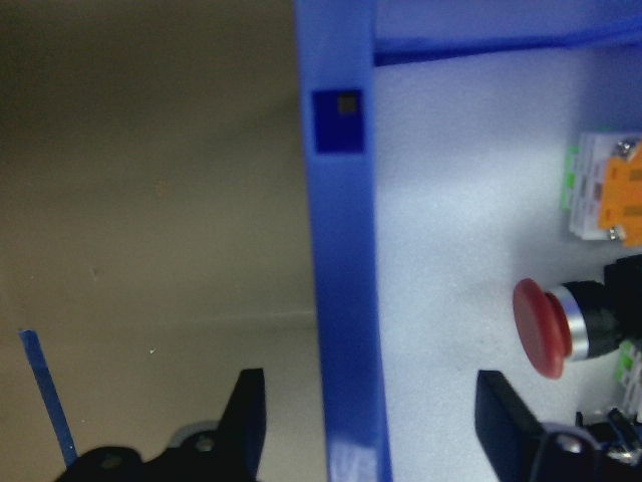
how far away is the spot at pixel (266, 199) from the camera in this shot
A: 8.5 inches
B: 13.2 inches
C: 5.6 inches
-> A
Out of the spot at pixel (353, 392) and the spot at pixel (94, 106), which is closer in?
A: the spot at pixel (353, 392)
B: the spot at pixel (94, 106)
-> A
what is distance of the spot at pixel (52, 448) to the camera
A: 10.6 inches
B: 15.2 inches
-> A
I want to know how far the spot at pixel (353, 392) is from the spot at pixel (94, 106).
A: 7.3 inches
B: 1.5 inches
C: 2.5 inches
D: 4.3 inches
-> A
Taking depth into account, what's the distance between the spot at pixel (266, 199) and the spot at pixel (532, 223)?
A: 2.2 inches
B: 9.2 inches
C: 4.5 inches
-> C
